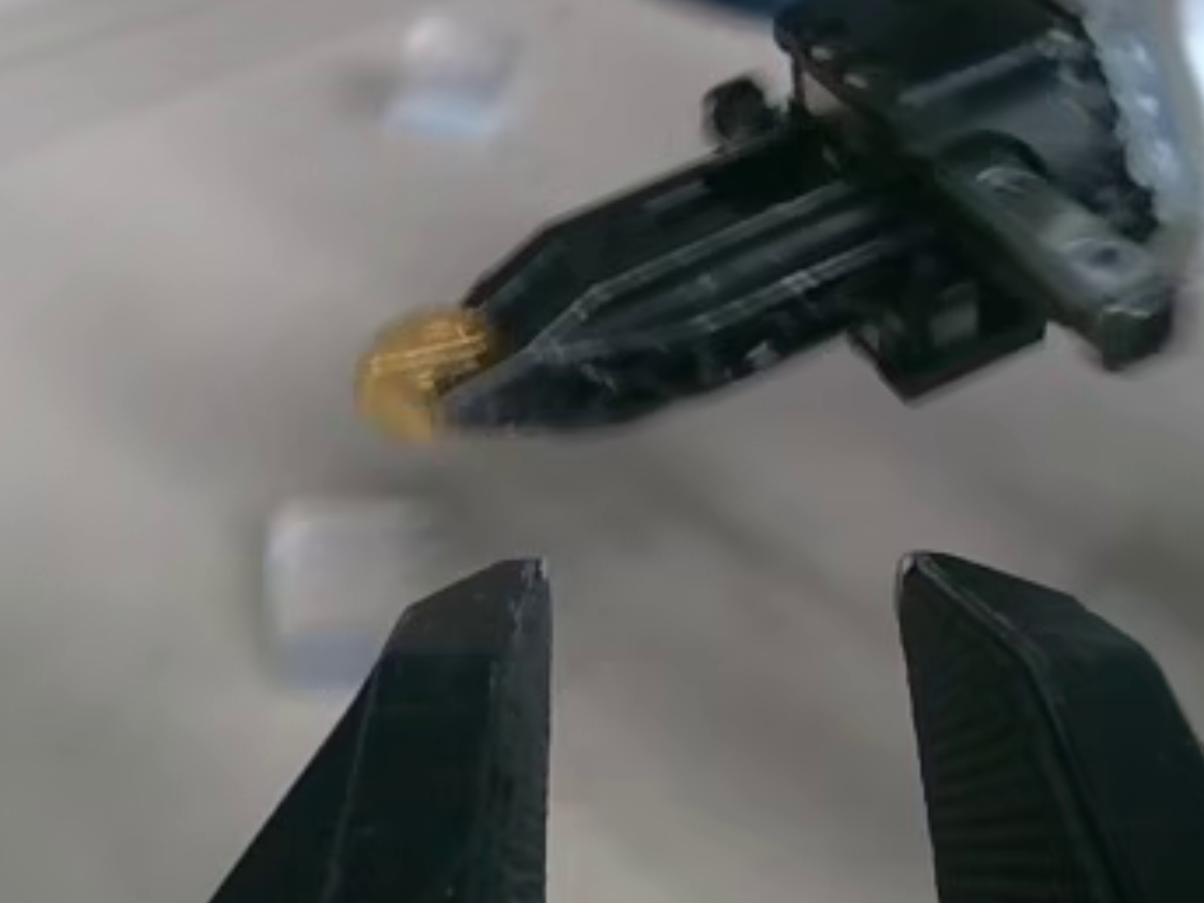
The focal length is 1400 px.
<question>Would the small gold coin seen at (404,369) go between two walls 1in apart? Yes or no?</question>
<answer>yes</answer>
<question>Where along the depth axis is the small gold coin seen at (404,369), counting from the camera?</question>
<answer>0.204m</answer>
